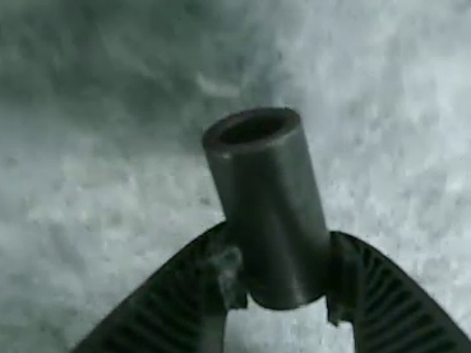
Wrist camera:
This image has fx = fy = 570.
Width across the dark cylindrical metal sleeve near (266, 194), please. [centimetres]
Roughly 1.9 cm.
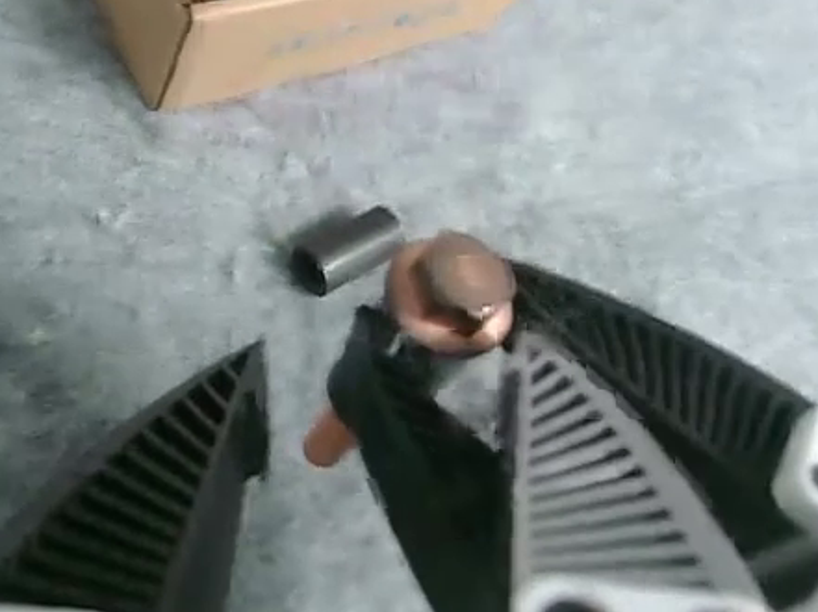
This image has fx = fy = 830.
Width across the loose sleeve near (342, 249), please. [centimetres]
Roughly 1.8 cm.
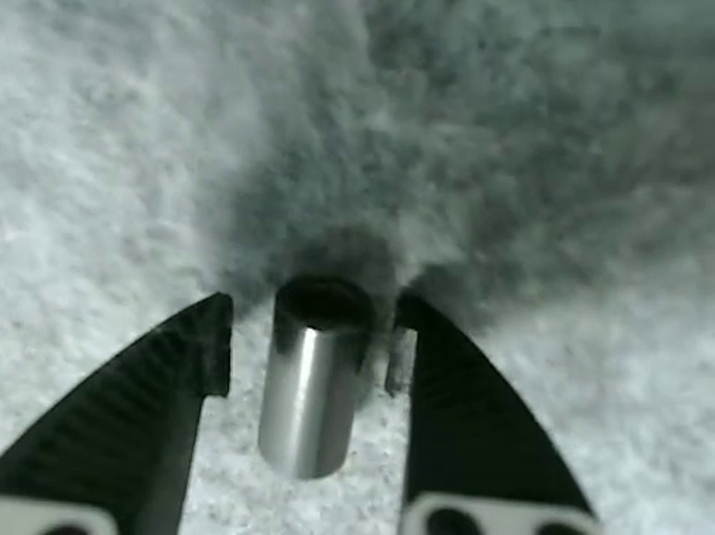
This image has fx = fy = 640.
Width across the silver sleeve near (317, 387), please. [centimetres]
Roughly 1.7 cm.
